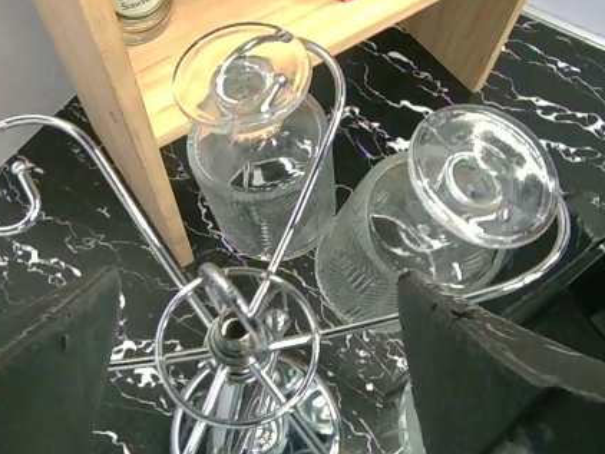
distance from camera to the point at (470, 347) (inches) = 3.9
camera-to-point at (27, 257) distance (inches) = 21.3
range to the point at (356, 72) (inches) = 26.1
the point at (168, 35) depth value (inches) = 15.5
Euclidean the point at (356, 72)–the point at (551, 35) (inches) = 9.9
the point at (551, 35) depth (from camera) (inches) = 27.6
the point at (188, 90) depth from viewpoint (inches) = 8.7
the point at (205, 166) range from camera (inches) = 9.5
